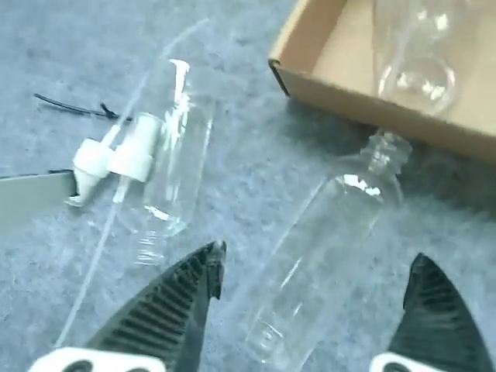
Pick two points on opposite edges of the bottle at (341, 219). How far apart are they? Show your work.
Real size ~ 12.9 cm
Edges: (252, 355), (397, 136)
Apparent size = sqrt((397 - 252)**2 + (355 - 136)**2) = 263 px
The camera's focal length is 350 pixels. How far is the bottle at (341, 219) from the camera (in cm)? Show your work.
Depth = focal length * real size / apparent size = 350 * 12.9 / 263 = 17.2 cm
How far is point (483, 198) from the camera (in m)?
0.157
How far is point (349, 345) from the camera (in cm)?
16.2
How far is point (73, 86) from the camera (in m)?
0.270
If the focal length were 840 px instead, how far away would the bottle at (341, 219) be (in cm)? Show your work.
Depth = focal length * real size / apparent size = 840 * 12.9 / 263 = 41.2 cm
